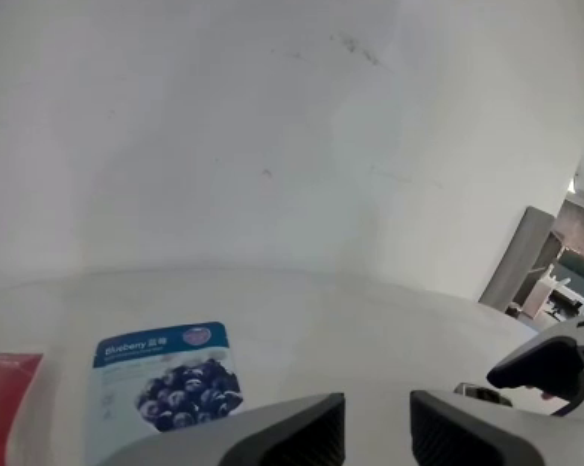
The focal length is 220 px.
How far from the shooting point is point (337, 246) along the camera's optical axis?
0.36 metres

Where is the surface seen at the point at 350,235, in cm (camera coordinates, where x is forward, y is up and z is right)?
(36.5, -0.3, 9.6)

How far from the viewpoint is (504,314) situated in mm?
288

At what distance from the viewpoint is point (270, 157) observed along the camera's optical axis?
0.952 feet

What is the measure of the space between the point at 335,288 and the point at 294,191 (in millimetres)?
146

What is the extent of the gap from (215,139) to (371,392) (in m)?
0.30

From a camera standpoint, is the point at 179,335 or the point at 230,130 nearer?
the point at 179,335

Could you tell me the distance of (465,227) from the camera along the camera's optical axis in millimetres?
469

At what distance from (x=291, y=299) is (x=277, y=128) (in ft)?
0.68

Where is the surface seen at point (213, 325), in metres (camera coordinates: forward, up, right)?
(0.205, -0.083, -0.077)

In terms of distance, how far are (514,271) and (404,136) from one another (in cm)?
84.1

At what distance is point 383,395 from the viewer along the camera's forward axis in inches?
5.69

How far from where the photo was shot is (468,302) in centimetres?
31.6

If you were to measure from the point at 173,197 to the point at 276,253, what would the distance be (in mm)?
150

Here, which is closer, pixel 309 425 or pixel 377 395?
pixel 309 425

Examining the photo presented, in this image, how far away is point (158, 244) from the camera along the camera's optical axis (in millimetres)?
274

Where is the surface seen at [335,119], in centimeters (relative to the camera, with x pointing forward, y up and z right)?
(29.7, 15.4, 5.1)

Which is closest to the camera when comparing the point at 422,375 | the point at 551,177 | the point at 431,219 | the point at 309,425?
the point at 309,425

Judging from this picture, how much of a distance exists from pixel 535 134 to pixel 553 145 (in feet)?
0.80

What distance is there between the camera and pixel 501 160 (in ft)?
1.40

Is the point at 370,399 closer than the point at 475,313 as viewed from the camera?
Yes

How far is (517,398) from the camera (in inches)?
4.66

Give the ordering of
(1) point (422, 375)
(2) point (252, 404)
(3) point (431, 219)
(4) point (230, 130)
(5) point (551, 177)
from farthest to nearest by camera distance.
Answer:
1. (5) point (551, 177)
2. (3) point (431, 219)
3. (4) point (230, 130)
4. (1) point (422, 375)
5. (2) point (252, 404)
